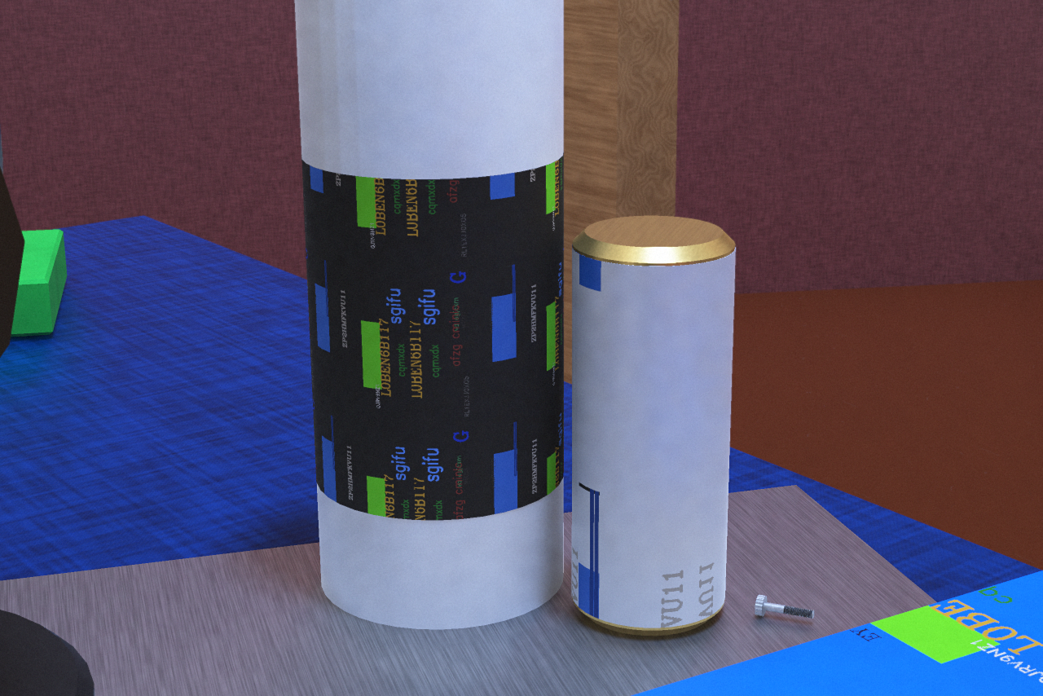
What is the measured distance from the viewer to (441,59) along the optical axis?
0.527m

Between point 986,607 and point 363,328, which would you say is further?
point 363,328

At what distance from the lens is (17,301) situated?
91.1cm

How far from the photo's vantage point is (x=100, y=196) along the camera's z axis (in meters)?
3.066

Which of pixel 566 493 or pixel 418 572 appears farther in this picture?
pixel 566 493

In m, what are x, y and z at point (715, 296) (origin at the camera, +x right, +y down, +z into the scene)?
(0.062, -0.016, 0.547)

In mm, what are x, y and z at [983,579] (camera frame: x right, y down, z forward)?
(168, 84, 624)

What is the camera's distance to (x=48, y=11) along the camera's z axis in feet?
9.715

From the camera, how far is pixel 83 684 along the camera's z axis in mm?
479

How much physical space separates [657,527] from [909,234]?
2.847 m

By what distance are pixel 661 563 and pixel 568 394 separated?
26.6 cm

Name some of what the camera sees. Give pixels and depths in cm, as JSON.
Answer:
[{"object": "bolt", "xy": [779, 608], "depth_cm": 58.7}]

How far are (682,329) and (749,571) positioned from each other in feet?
0.409

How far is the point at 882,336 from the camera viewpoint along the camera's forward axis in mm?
3019

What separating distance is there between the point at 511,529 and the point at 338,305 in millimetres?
96

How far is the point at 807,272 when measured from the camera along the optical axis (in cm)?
330.0

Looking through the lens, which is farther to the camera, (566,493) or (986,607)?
(566,493)

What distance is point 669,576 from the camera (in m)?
0.568
